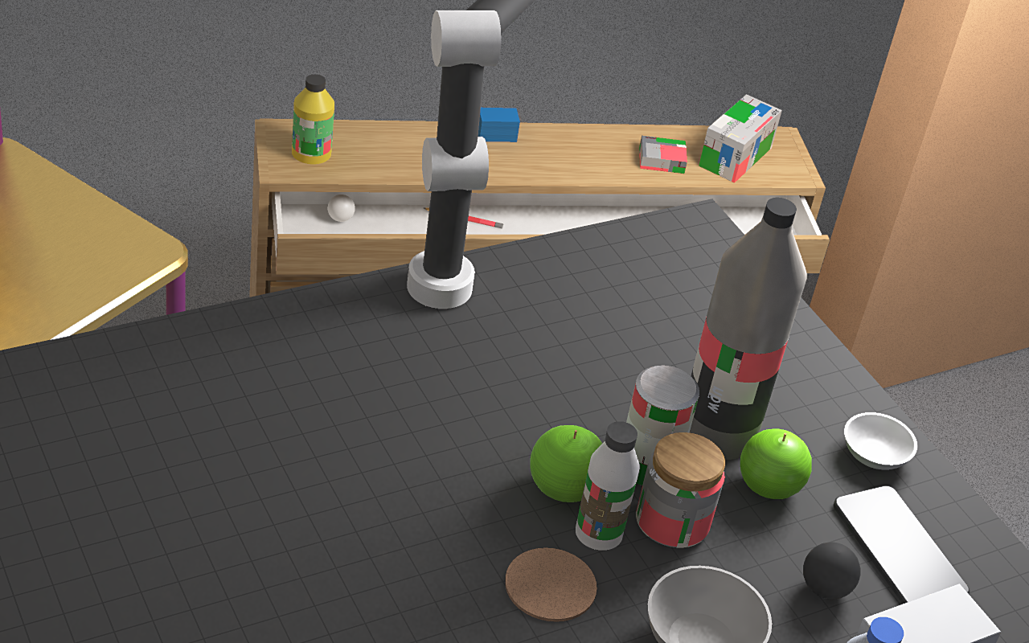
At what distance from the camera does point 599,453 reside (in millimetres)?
1662

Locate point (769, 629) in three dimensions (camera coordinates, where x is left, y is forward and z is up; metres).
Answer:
(-0.242, 1.614, -0.292)

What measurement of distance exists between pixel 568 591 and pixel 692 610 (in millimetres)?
123

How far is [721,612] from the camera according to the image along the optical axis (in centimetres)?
166.7

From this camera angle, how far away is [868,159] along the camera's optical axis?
9.262 ft

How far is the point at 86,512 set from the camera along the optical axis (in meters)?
1.675

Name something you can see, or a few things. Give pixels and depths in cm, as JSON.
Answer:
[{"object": "phone", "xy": [897, 543], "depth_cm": 176.9}, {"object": "can", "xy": [660, 409], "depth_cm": 172.0}]

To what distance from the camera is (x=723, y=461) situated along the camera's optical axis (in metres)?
1.700

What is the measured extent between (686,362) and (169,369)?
58.2 centimetres

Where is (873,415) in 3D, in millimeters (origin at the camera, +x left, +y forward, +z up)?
(-399, 1891, -105)

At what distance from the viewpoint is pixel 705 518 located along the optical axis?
1.714m

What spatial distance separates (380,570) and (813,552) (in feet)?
1.411

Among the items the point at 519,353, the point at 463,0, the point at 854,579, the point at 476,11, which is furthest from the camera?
the point at 463,0

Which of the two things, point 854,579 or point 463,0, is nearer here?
point 854,579

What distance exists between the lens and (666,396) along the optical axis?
1.727 m

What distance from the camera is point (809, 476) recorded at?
1.783 metres

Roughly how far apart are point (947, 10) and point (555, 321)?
96.9cm

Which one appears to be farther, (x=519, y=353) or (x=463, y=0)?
(x=463, y=0)
